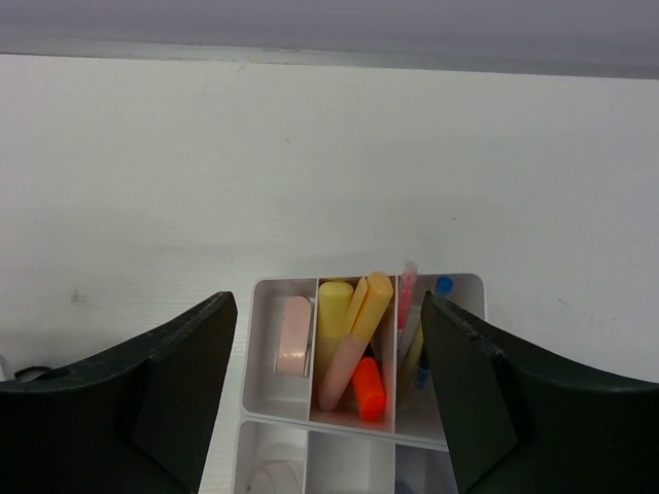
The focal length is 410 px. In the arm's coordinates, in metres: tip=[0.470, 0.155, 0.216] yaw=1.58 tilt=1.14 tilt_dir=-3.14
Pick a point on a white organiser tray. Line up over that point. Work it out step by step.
White organiser tray: pixel (340, 453)
Spot straight below the gripper: (327, 330)
Error right in the picture ≈ 0.011 m
Error up in the picture ≈ -0.091 m
Picture right, in the arm's axes = (cos(yaw), sin(yaw)) = (cos(1.58), sin(1.58)) = (-0.009, 1.000)
Picture up, in the arm's axes = (-sin(yaw), cos(yaw)) = (-1.000, -0.009)
Move = error right × picture right + error up × picture up = 0.011 × (-0.009, 1.000) + (-0.091) × (-1.000, -0.009) = (0.091, 0.012) m
Goal = tip + move = (0.470, 0.155) + (0.091, 0.012) = (0.561, 0.167) m
Distance to move = √(0.091² + 0.012²) = 0.092 m
Lined up before the move (within 0.02 m)? 0.092 ≥ 0.02, so no
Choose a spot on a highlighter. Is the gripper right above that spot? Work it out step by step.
Highlighter: pixel (335, 293)
Spot straight below the gripper: (327, 330)
Error right in the picture ≈ 0.006 m
Error up in the picture ≈ 0.023 m
Picture right, in the arm's axes = (cos(yaw), sin(yaw)) = (cos(1.58), sin(1.58)) = (-0.009, 1.000)
Picture up, in the arm's axes = (-sin(yaw), cos(yaw)) = (-1.000, -0.009)
Move = error right × picture right + error up × picture up = 0.006 × (-0.009, 1.000) + 0.023 × (-1.000, -0.009) = (-0.023, 0.006) m
Goal = tip + move = (0.470, 0.155) + (-0.023, 0.006) = (0.447, 0.161) m
Distance to move = √((-0.023)² + 0.006²) = 0.024 m
Lined up (within 0.02 m)? 0.024 ≥ 0.02, so no
